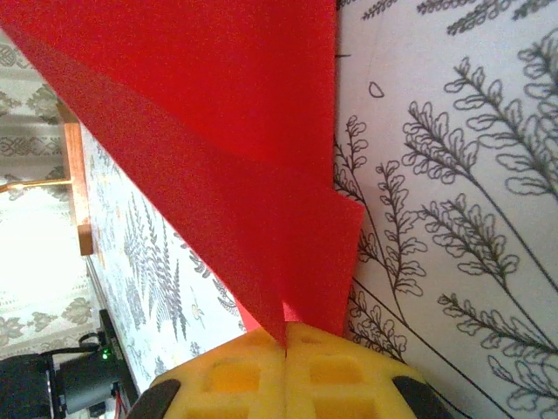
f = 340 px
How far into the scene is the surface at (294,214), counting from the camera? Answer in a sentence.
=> In this image, the depth of the surface at (294,214) is roughly 8.0 centimetres.
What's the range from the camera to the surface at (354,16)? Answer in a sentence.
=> The z-distance from the camera to the surface at (354,16) is 6.8 centimetres.
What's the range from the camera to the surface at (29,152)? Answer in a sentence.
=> The camera is separated from the surface at (29,152) by 57.7 centimetres.
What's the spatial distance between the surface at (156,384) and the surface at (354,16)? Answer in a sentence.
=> A straight line from the surface at (156,384) to the surface at (354,16) would be 8.1 centimetres long.
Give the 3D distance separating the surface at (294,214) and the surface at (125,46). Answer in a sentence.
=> The direct distance between the surface at (294,214) and the surface at (125,46) works out to 5.7 centimetres.
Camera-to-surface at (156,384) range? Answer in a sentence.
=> The estimated depth of the surface at (156,384) from the camera is 6.2 centimetres.
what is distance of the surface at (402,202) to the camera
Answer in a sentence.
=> Looking through the camera, the surface at (402,202) is about 6.6 centimetres away.
